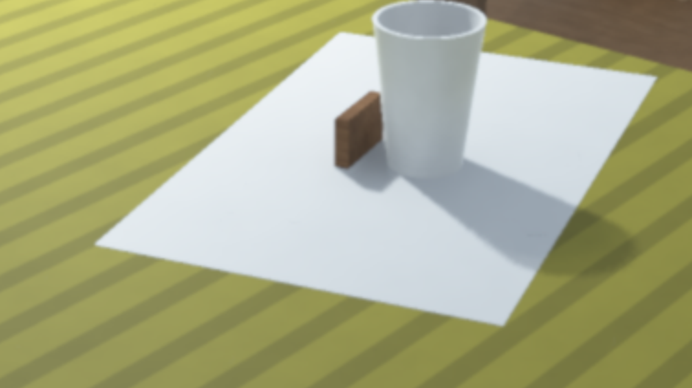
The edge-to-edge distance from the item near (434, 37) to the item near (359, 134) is 0.5 in.
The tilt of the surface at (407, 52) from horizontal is 84 deg.
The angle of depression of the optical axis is 26 deg.
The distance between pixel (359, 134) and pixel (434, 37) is 4.4 in.
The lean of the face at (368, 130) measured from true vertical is 0 deg.
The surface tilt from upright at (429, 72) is 6 deg.
